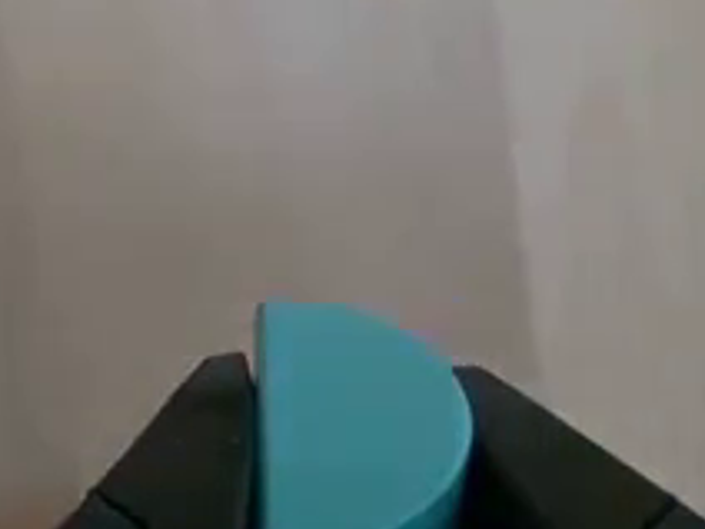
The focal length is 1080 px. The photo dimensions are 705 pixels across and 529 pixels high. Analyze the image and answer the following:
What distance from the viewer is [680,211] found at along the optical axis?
231mm

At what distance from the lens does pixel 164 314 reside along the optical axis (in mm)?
202

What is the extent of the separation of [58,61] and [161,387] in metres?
0.06

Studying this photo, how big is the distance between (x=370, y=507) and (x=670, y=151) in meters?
0.17

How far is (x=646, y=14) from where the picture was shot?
0.22 m

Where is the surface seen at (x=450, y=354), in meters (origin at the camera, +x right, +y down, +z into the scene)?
(0.019, 0.018, 0.220)

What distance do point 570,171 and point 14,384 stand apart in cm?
11.6

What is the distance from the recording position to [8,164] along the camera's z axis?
0.623 feet

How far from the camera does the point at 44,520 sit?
20.0cm

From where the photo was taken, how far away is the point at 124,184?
197 mm

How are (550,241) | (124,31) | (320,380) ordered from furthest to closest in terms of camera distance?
(550,241), (124,31), (320,380)

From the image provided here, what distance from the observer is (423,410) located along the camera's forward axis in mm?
91

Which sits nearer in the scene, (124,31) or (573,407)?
(124,31)

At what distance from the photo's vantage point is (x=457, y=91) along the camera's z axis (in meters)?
0.21

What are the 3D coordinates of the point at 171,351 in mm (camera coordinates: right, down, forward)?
(-35, 16, 203)
